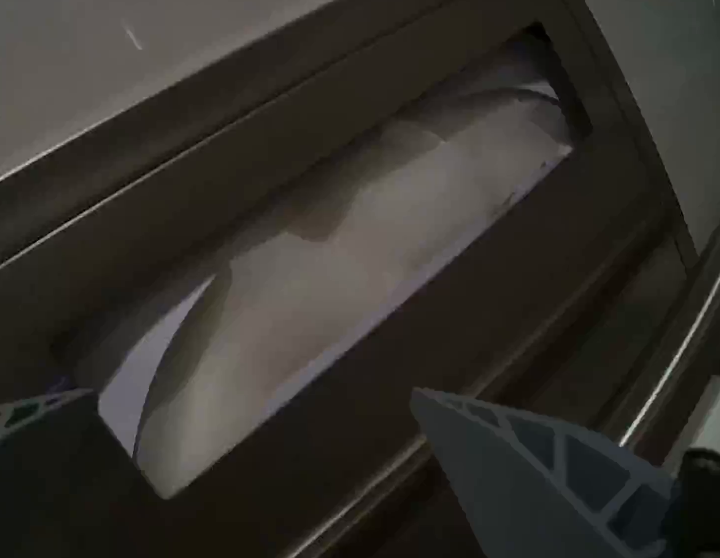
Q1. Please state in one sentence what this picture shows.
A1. The picture shows a dark panel with a long rectangular opening, through which pale, translucent material is visible, with gripper fingers at the lower edge of the view.

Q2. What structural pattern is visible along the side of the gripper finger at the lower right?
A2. Ribs separating open cells

Q3. I'd like the distance from the camera to the point located at column 2, row 252.
A3. The depth is 5.7 inches.

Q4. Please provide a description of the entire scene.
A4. A dark brownish panel runs diagonally across a dimly lit view, with a lighter grey surface at the upper left. A rectangular slot in the panel reveals pale, cloudy material with irregular edges. Two tapered gripper fingers enter from the lower part of the frame, and a shiny edge catches the light at the right.

